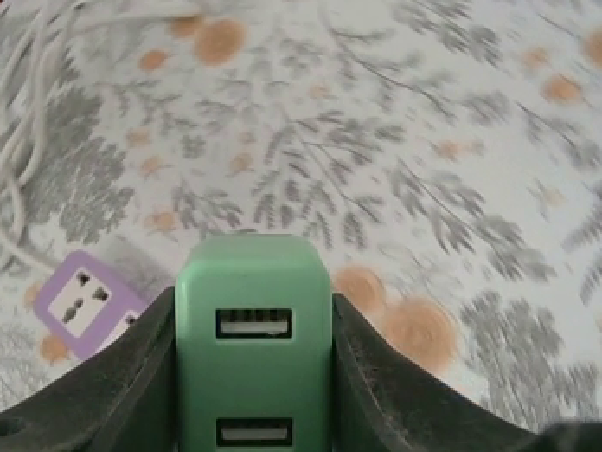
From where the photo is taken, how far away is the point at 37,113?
517mm

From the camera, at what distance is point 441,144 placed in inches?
15.79

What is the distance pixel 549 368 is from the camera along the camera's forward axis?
1.092 ft

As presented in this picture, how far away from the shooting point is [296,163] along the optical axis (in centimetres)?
42.8

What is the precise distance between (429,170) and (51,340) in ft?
0.859

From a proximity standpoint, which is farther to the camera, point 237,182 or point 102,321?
point 237,182

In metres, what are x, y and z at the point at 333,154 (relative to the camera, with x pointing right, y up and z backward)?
(0.019, 0.044, -0.422)

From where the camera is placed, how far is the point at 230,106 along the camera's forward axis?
46.4 centimetres

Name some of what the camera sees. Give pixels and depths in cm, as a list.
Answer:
- small green box-shaped plug (251,362): 11.2 cm

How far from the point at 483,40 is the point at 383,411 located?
1.237 feet

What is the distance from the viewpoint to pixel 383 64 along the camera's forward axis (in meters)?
0.437

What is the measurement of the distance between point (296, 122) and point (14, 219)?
0.215 metres

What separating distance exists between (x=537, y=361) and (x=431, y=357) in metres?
0.051

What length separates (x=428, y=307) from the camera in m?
0.364

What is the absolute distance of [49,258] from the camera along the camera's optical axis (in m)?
0.463

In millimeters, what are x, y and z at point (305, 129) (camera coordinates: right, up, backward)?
(2, 62, -437)

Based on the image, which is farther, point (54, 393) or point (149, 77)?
point (149, 77)

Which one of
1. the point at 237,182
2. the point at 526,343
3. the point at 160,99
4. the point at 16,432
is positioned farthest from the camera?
the point at 160,99
